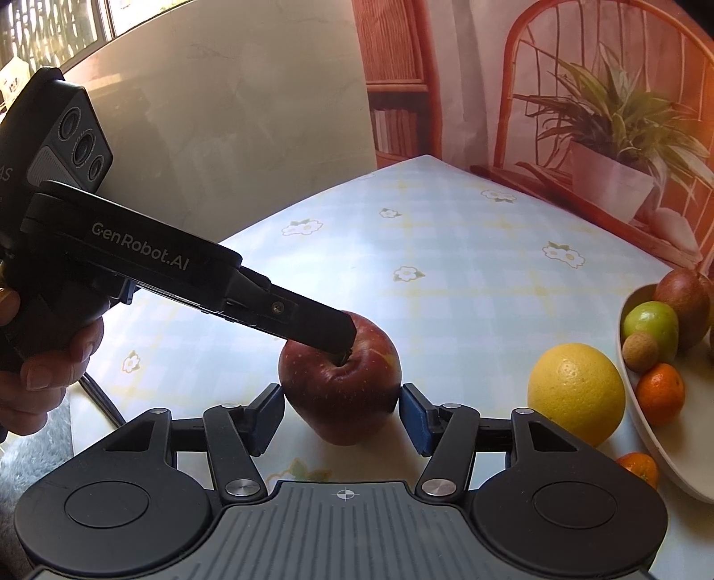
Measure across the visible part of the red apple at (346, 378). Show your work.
Real size: about 4.7 cm
Edges: (293, 407), (397, 352)
Size in pixels = sqrt((397 - 293)^2 + (407 - 352)^2) = 118 px
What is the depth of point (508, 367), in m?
0.196
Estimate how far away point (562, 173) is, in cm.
40.0
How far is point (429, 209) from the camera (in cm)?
36.1
